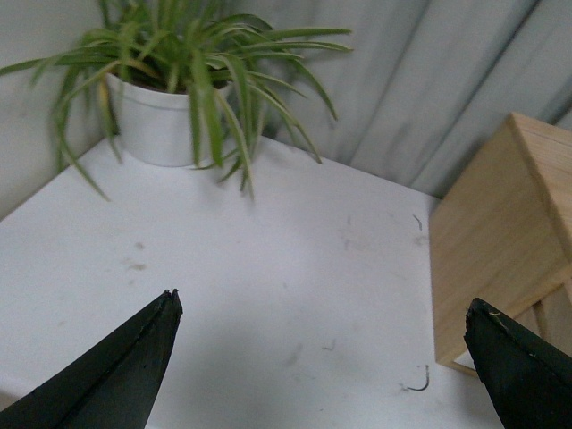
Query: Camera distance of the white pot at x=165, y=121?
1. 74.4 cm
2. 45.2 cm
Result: 2
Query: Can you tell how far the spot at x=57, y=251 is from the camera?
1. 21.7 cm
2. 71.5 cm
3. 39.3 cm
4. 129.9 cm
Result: 3
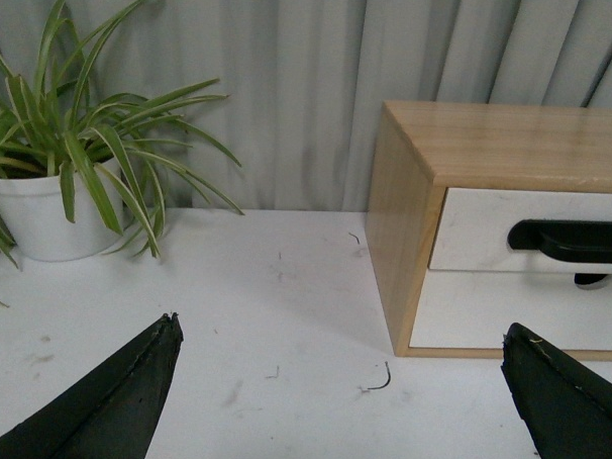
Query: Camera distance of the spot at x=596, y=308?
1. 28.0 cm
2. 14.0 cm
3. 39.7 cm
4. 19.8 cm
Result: 3
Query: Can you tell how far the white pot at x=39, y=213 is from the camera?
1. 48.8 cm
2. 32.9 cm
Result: 1
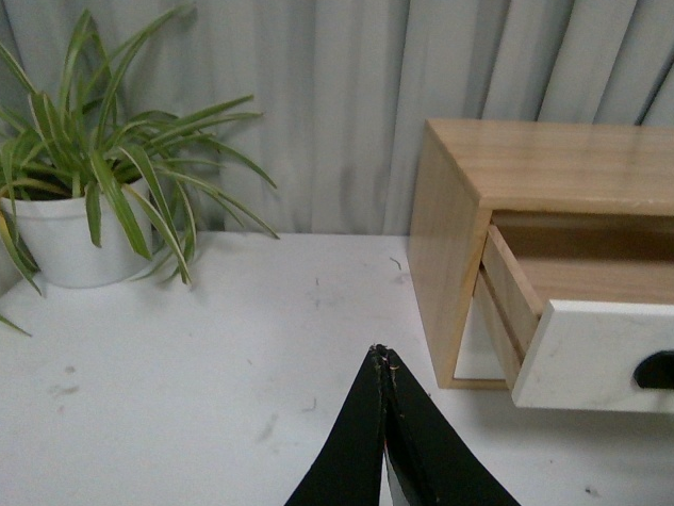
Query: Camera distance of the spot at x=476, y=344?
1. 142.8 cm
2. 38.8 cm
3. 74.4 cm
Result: 2
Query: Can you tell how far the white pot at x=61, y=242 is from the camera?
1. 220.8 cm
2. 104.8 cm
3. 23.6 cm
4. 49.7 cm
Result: 4
